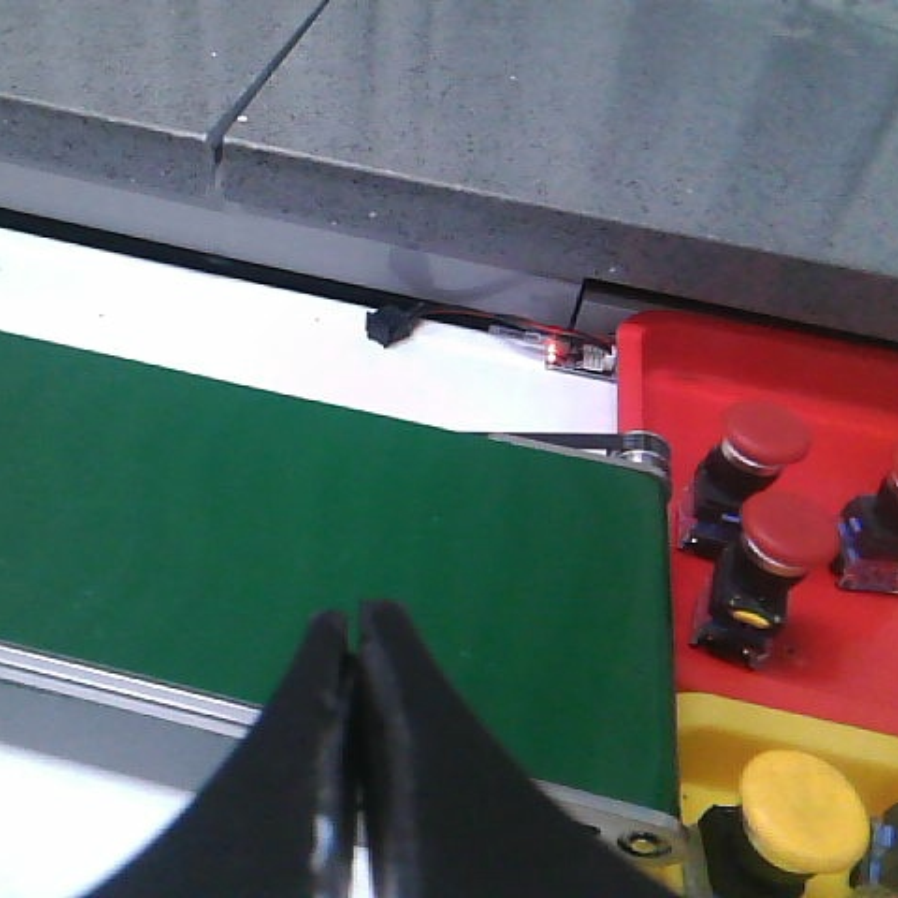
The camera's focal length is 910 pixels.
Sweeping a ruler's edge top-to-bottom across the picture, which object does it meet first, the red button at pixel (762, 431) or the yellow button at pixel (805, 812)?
the red button
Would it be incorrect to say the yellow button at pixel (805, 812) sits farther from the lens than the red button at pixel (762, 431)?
yes
